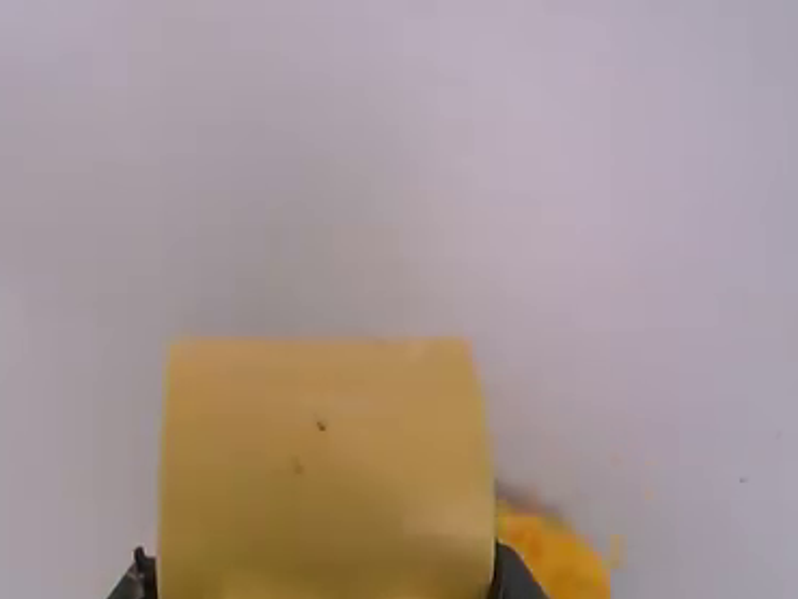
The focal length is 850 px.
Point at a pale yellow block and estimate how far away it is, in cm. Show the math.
Pixel: (331, 481)
Edges: (160, 575), (490, 575)
Apparent size = 490 − 160 = 330 px
True size ≈ 3.1 cm
Depth = focal length × true size / apparent size = 850 × 3.1 / 330 = 8.0 cm
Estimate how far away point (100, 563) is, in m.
0.200
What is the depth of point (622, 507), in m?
0.187
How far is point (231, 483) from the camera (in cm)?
8.1
